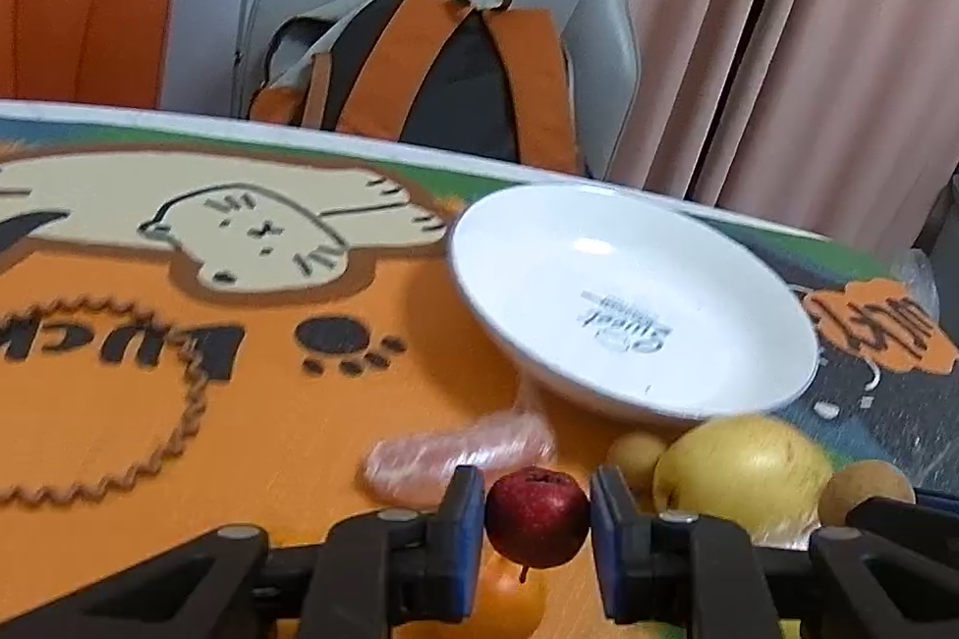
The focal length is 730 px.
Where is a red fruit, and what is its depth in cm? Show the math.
Pixel: (539, 512)
Edge pixels: (537, 467), (537, 567)
Apparent size = 567 − 467 = 100 px
Real size ≈ 2.0 cm
Distance from the camera = focal length × real size ÷ apparent size = 730 × 2.0 ÷ 100 = 14.6 cm
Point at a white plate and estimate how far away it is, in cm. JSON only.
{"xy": [633, 308], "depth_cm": 42.1}
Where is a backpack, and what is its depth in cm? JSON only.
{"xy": [458, 70], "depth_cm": 75.5}
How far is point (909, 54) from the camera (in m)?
1.644
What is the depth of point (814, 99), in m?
1.679
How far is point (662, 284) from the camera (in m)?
0.447
